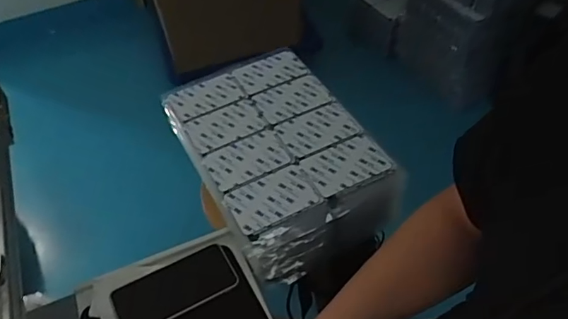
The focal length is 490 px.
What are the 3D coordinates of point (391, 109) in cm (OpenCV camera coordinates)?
(37.4, -17.5, 171.3)

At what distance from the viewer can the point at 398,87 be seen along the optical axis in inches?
65.93

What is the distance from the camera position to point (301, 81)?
83.6 cm

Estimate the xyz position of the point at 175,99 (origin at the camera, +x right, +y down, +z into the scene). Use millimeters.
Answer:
(-184, -101, 840)

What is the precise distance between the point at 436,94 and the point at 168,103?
1090mm

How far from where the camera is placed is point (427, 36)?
1.623 m

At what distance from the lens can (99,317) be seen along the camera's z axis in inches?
25.82

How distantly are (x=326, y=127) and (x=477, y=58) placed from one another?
3.372 feet

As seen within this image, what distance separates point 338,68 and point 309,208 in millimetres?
1167

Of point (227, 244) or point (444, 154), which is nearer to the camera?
point (227, 244)

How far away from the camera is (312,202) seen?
26.83 inches

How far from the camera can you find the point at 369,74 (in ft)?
5.755

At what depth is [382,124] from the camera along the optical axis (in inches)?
69.23

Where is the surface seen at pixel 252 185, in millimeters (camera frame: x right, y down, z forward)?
(-45, 38, 707)

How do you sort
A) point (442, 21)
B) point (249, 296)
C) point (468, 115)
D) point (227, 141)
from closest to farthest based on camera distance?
1. point (249, 296)
2. point (227, 141)
3. point (442, 21)
4. point (468, 115)

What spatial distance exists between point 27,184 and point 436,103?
162.0 centimetres

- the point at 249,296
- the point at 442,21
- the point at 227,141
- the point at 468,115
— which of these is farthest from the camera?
the point at 468,115

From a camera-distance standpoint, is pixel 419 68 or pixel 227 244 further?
pixel 419 68

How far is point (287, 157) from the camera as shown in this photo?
73.3 cm

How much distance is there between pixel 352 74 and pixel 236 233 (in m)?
1.168

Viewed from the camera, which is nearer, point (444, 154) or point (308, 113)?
point (308, 113)

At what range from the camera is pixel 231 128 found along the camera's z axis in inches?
30.82

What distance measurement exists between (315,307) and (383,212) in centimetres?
31.7
